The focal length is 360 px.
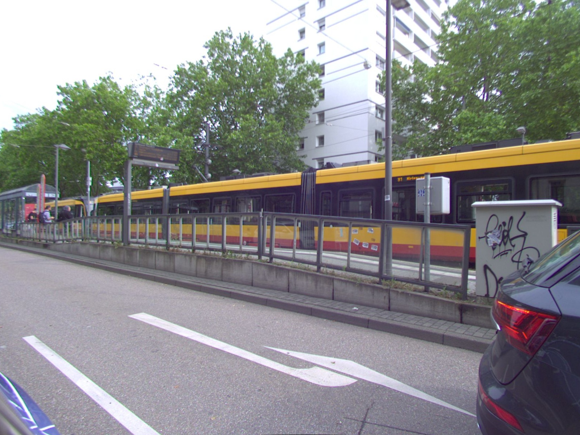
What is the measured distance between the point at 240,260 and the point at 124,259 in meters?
5.43

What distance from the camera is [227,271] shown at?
25.2 ft

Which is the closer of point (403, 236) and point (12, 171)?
point (403, 236)

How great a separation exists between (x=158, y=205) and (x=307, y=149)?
25650 millimetres

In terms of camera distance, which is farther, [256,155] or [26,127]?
[26,127]

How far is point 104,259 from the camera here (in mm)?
12230

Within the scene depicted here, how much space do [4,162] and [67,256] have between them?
6863 cm

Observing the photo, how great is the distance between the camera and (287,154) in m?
38.6

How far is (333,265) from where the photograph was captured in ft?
19.4

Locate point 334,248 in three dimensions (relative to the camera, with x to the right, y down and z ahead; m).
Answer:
(1.60, 1.08, 13.02)

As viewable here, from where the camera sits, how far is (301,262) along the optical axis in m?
6.37

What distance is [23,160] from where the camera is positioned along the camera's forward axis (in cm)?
5181

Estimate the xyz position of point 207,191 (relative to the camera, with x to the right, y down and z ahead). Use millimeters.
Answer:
(-4222, -1305, 18702)

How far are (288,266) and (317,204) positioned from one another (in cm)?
719

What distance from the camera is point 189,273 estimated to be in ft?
28.9

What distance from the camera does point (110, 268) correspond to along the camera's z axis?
1068cm

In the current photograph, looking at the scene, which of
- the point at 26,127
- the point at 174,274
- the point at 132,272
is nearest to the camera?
the point at 174,274

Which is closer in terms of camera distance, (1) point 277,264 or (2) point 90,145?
(1) point 277,264

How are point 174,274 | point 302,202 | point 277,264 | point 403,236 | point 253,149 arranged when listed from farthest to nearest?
1. point 253,149
2. point 302,202
3. point 403,236
4. point 174,274
5. point 277,264

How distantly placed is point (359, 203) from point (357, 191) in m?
2.88

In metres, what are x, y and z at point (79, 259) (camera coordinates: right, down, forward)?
(-7.52, 1.44, 13.29)

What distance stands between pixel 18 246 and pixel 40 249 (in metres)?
4.45

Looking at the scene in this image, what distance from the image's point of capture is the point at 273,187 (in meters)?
15.3
